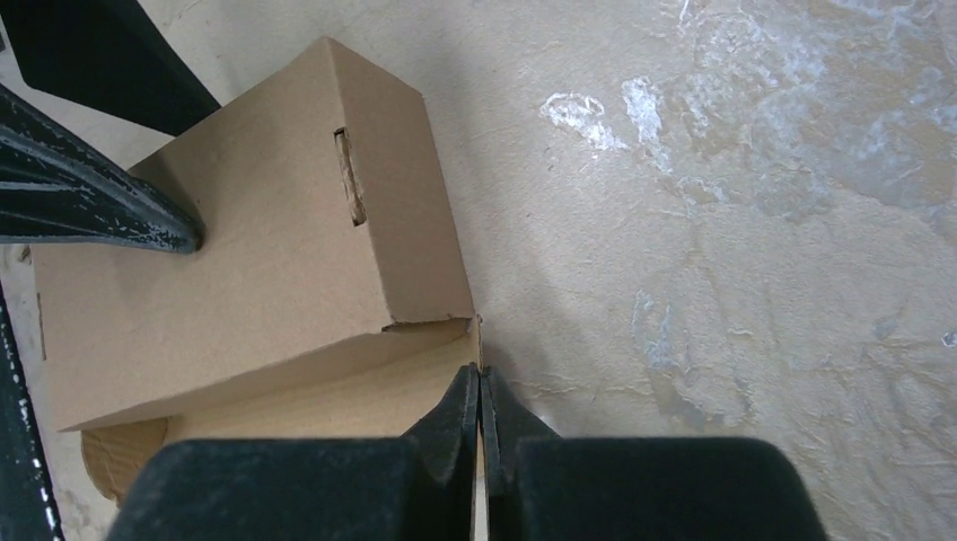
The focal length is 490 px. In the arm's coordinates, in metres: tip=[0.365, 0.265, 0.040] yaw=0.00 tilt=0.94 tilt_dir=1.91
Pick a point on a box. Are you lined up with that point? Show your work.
Box: pixel (321, 290)
Where the gripper would land if lowered straight down: (513, 355)
Gap right in the image ≈ -0.040 m
Gap up in the image ≈ 0.023 m
Image right, in the arm's axes = (cos(yaw), sin(yaw)) = (cos(0.00), sin(0.00)) = (1.000, 0.000)
Image up, in the arm's axes = (-sin(yaw), cos(yaw)) = (0.000, 1.000)
Move = gap right × image right + gap up × image up = -0.040 × (1.000, 0.000) + 0.023 × (0.000, 1.000) = (-0.040, 0.023) m
Target = tip + move = (0.365, 0.265) + (-0.040, 0.023) = (0.325, 0.288) m
Distance to move = √((-0.040)² + 0.023²) = 0.046 m
Lined up (within 0.02 m)? 0.046 ≥ 0.02, so no
